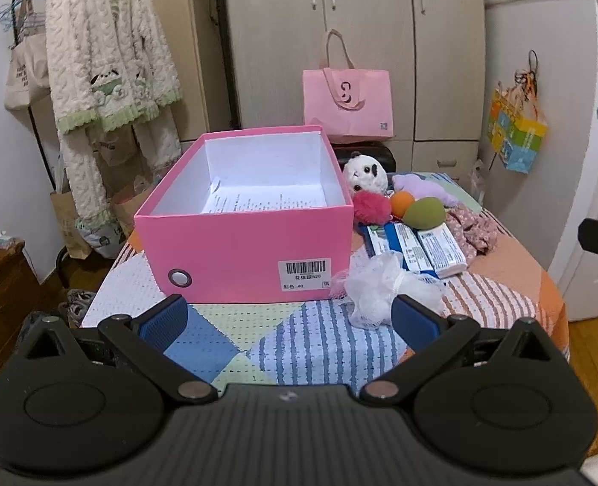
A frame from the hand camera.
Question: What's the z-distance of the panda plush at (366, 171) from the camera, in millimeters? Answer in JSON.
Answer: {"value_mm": 457}

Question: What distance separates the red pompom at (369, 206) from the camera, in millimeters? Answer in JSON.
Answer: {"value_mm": 384}

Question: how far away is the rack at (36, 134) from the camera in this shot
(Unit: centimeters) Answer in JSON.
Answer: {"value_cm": 101.5}

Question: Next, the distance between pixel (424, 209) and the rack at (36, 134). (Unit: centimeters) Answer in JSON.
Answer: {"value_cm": 155.2}

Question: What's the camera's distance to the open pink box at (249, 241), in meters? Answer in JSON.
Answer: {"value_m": 0.277}

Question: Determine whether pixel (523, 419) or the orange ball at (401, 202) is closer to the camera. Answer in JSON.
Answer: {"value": "pixel (523, 419)"}

